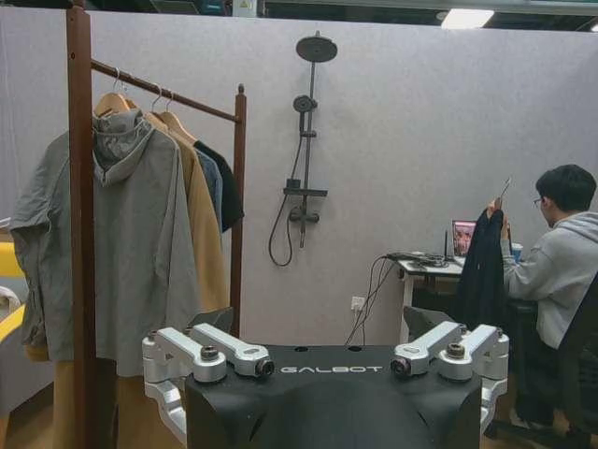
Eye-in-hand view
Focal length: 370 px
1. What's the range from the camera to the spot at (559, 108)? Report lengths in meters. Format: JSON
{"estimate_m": 2.275}
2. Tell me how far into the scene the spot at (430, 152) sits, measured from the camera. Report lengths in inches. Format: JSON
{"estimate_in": 91.8}
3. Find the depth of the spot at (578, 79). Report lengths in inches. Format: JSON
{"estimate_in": 88.7}
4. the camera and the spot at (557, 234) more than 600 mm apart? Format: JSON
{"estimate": true}
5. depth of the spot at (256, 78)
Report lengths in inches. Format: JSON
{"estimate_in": 91.7}
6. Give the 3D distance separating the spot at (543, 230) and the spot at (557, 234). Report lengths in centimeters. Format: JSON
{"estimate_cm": 107.6}
